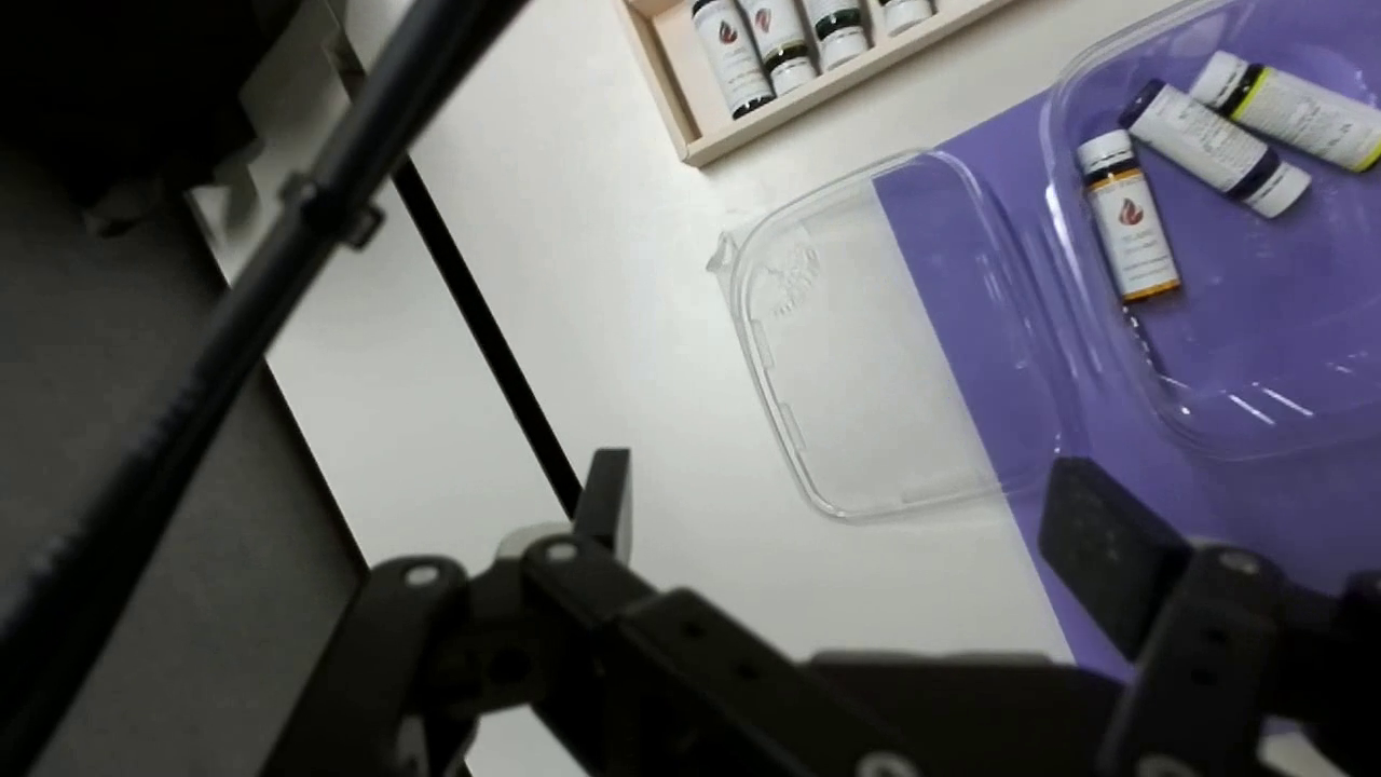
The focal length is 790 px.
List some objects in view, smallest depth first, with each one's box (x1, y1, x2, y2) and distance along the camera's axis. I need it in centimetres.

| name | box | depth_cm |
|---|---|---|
| small labeled bottle | [1190, 51, 1381, 173] | 32.9 |
| small labeled bottle | [1119, 80, 1311, 218] | 34.2 |
| small labeled bottle | [1078, 131, 1180, 303] | 35.8 |
| clear plastic container | [1042, 0, 1381, 461] | 36.2 |
| purple mat | [877, 0, 1381, 674] | 36.7 |
| small labeled bottle | [692, 0, 775, 120] | 40.0 |
| clear plastic lid | [710, 152, 1077, 521] | 41.5 |
| wooden tray | [613, 0, 1016, 167] | 42.7 |

